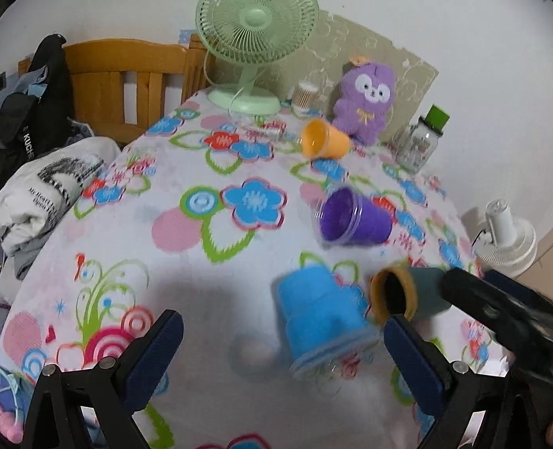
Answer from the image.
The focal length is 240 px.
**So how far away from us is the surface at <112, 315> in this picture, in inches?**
around 7 inches

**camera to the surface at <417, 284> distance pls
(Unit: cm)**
around 21 centimetres

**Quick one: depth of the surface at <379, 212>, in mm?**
around 273 millimetres

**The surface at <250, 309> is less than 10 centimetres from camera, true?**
no

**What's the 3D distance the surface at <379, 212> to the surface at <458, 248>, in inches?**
around 11 inches

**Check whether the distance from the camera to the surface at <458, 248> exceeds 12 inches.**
yes

